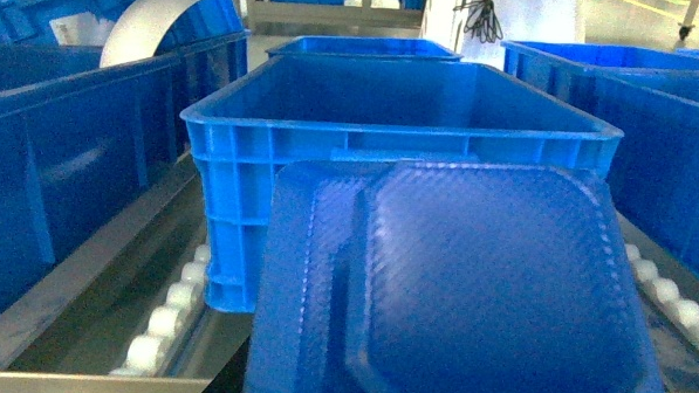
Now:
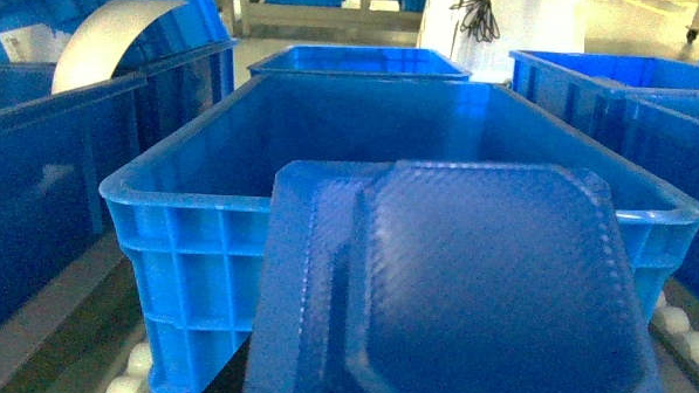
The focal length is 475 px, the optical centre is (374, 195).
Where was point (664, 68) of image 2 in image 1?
[643, 55]
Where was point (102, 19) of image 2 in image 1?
[145, 5]
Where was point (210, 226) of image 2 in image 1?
[260, 142]
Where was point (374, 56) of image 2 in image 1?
[376, 44]
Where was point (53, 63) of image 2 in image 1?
[98, 46]
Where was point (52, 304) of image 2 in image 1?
[117, 232]
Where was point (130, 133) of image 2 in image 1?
[167, 104]
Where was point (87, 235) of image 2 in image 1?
[135, 188]
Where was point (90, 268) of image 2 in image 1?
[143, 209]
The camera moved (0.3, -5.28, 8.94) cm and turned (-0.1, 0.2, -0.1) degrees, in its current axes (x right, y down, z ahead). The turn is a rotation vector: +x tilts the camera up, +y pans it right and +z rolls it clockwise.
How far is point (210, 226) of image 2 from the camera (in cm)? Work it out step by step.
Same point in image 1: (260, 142)
Lens distortion: small
Without the rotation = (260, 142) rotated by (0.1, -0.2, 0.1) degrees = (258, 141)
Shift in y = 141 − 226 = -85 px
Pixels from centre = 141 − 195 = -54 px
Depth = (focal length × move down − pixels from centre × move ahead) / shift = (475 × (-5.28) − (-54) × 8.94) / (-85) = (-2508 − (-482.76)) / (-85) = -2025.24 / (-85) = 23.8 cm
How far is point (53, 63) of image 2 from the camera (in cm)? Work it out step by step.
Same point in image 1: (98, 46)
Lens distortion: small
Without the rotation = (98, 46) rotated by (0.1, -0.2, 0.1) degrees = (96, 44)
Shift in x = 96 − 53 = 43 px
Pixels from centre = 96 − 374 = -278 px
Depth = (focal length × move right − pixels from centre × move ahead) / shift = (475 × 0.3 − (-278) × 8.94) / 43 = (142.5 − (-2485.32)) / 43 = 2627.82 / 43 = 61.1 cm
